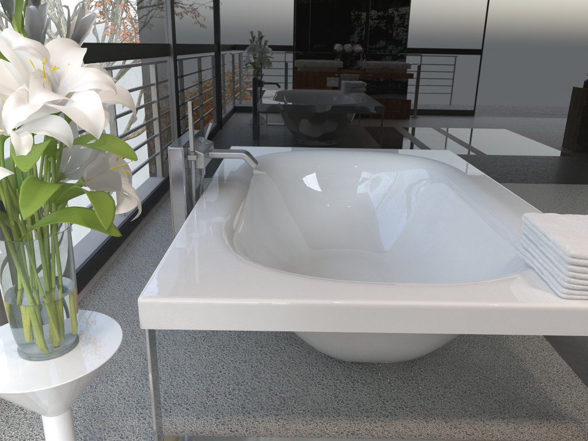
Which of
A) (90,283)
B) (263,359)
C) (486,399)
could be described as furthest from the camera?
(90,283)

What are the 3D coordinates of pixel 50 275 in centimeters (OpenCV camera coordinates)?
(-47, 11, 97)

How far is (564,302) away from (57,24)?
11.3m

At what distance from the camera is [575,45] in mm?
4009

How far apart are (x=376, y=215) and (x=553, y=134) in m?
2.26

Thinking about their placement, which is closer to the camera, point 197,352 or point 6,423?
point 6,423

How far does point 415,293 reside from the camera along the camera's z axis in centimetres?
128

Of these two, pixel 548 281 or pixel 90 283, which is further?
pixel 90 283

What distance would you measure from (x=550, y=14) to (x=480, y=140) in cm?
107

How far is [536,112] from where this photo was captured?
417 cm

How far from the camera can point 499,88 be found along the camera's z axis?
411 centimetres

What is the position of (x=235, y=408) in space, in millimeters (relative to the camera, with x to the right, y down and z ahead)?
(-185, 609, 1604)

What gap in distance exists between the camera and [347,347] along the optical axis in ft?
5.22

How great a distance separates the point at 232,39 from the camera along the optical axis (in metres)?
3.99

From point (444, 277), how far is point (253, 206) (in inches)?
34.1

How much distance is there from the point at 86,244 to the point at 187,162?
2.41 m

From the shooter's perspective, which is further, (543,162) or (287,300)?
(543,162)

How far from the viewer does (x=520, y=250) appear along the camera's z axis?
1515mm

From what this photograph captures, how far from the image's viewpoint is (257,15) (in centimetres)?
394

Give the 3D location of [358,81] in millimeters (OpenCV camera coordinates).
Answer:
(515, -1074, 4092)

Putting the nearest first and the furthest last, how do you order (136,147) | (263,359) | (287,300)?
(287,300) → (263,359) → (136,147)

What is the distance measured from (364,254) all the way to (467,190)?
27.0 inches

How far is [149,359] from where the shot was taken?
4.31 feet
